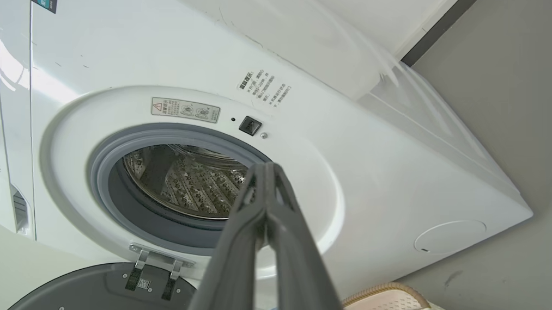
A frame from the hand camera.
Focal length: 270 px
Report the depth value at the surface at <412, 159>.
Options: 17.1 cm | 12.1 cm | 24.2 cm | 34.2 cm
34.2 cm

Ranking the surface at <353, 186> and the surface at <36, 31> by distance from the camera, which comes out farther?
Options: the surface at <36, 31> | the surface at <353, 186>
the surface at <353, 186>

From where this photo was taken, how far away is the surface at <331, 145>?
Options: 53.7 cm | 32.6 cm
32.6 cm

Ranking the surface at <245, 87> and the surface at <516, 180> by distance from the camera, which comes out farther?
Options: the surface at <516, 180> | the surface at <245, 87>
the surface at <516, 180>

